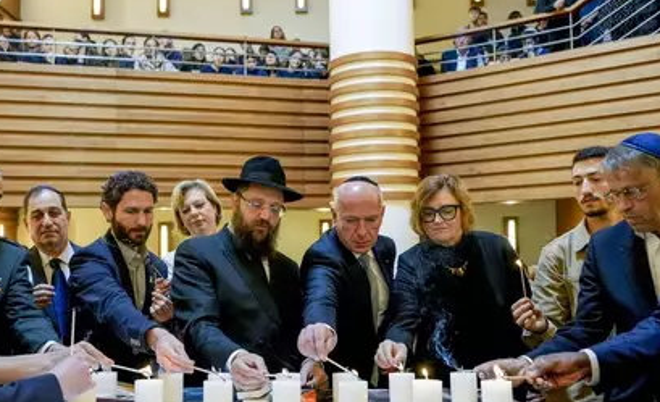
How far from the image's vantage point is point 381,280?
318cm

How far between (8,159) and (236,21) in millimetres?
5504

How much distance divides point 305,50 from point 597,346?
8.89 m

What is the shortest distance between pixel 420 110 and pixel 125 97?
11.8 feet

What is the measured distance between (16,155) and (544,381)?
26.2 feet

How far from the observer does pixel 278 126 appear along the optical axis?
9529mm

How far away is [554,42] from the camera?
26.8ft

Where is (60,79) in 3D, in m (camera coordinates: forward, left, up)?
(9.00, 3.20, 1.44)

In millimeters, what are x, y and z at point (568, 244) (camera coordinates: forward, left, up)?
(3194, -1004, -184)

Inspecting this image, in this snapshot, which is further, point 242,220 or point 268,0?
point 268,0

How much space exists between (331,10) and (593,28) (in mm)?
2781

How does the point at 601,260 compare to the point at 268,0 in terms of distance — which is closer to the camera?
the point at 601,260

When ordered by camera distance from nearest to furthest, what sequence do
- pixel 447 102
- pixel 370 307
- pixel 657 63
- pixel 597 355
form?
pixel 597 355 < pixel 370 307 < pixel 657 63 < pixel 447 102

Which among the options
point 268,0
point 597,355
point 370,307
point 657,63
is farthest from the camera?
point 268,0

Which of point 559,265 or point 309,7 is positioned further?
point 309,7

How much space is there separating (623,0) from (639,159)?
6.08m

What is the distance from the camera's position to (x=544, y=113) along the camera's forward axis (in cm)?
833

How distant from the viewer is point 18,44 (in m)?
9.88

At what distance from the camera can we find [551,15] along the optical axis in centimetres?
846

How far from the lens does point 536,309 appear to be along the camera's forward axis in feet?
8.88

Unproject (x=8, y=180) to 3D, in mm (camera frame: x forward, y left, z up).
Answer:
(8740, 3733, 243)

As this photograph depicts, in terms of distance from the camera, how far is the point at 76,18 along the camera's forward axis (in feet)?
42.9

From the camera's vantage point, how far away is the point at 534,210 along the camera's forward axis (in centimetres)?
1204
